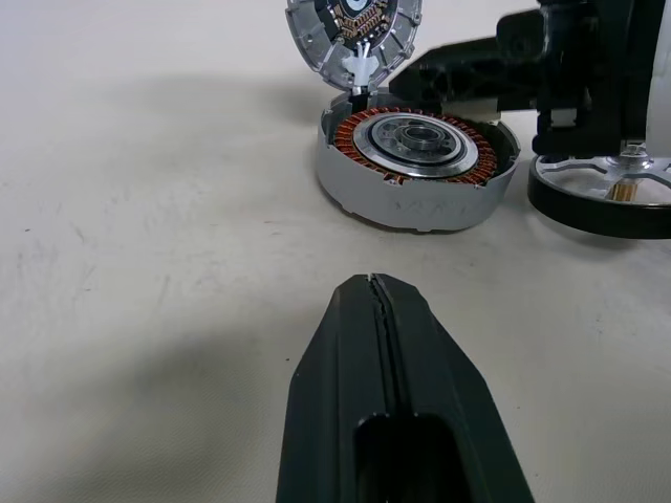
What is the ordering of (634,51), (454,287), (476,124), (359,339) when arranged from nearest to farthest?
(359,339) → (634,51) → (454,287) → (476,124)

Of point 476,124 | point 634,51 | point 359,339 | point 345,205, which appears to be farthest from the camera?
point 476,124

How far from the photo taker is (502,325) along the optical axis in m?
0.155

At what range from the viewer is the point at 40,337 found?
0.445ft

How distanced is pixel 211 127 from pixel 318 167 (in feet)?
0.262

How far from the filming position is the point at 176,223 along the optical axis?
0.180 meters

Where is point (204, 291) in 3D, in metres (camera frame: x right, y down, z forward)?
(-0.048, 0.015, 0.155)

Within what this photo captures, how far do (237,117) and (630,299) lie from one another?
0.223 m

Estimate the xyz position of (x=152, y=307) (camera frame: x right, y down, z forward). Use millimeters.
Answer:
(-65, 20, 148)

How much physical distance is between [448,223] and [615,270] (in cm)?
7.7

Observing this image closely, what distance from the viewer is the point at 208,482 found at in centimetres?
11.0

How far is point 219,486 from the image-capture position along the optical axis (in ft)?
0.359

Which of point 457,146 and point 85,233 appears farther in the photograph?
point 457,146

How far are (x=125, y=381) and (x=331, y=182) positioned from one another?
0.375ft

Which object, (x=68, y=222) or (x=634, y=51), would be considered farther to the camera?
(x=68, y=222)

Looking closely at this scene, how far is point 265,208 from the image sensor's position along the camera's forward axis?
0.193 m

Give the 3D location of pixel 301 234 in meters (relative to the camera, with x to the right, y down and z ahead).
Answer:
(-0.014, -0.007, 0.182)

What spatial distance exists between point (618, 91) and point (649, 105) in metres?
0.010

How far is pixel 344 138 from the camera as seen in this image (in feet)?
0.658

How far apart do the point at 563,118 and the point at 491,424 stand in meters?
0.131

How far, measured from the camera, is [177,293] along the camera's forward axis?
0.503 ft

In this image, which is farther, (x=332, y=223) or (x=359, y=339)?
(x=332, y=223)

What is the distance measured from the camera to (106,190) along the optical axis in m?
0.193
